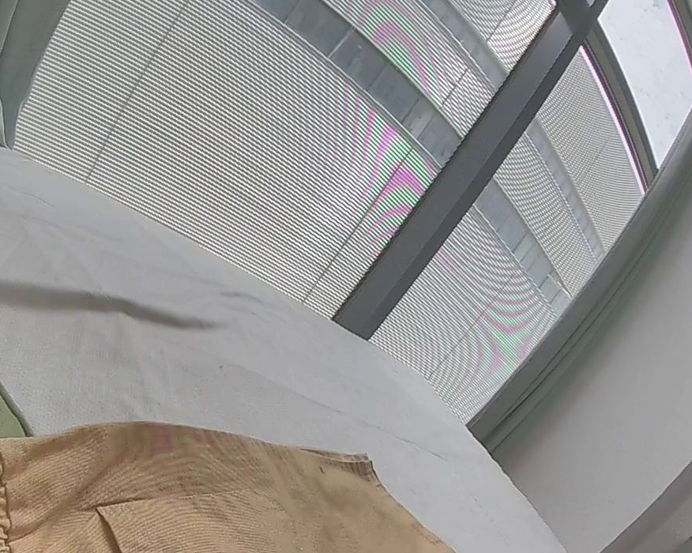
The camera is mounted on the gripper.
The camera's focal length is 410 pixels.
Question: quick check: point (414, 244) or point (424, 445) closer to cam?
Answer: point (424, 445)

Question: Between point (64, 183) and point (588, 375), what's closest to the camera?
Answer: point (64, 183)

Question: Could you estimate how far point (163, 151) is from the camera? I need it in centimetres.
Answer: ~104.4 centimeters

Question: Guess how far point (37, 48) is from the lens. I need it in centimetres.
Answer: ~75.0 centimeters

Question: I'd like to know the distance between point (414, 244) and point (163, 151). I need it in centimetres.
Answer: ~88.6 centimeters

